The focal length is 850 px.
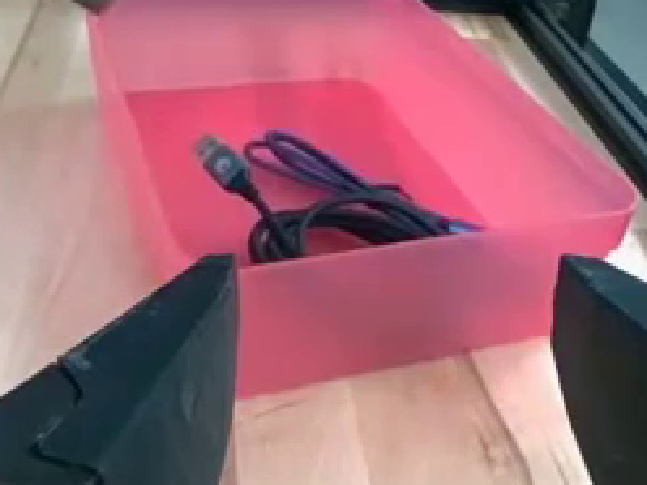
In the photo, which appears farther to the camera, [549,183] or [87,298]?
[549,183]

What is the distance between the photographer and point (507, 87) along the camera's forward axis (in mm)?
402

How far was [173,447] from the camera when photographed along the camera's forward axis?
0.079 metres

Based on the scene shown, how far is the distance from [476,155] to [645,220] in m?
0.097

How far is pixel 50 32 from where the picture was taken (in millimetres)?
541

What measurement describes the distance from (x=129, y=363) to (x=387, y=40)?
45.7 cm

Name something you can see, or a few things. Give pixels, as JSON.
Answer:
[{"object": "purple cord", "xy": [337, 168]}]

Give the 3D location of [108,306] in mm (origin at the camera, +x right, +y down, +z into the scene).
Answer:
(-86, 25, 348)

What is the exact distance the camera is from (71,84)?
1.610 feet

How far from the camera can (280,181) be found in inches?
17.18

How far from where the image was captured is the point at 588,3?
65.4 centimetres

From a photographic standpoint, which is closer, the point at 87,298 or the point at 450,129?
the point at 87,298

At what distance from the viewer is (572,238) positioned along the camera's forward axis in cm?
32.0

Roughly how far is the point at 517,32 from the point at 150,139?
31.9 centimetres

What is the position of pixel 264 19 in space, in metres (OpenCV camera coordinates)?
(-0.035, -0.133, 0.500)

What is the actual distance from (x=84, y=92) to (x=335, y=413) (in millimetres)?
263

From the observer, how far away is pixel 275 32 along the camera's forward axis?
19.91 inches

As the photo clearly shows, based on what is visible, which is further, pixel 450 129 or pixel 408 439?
pixel 450 129
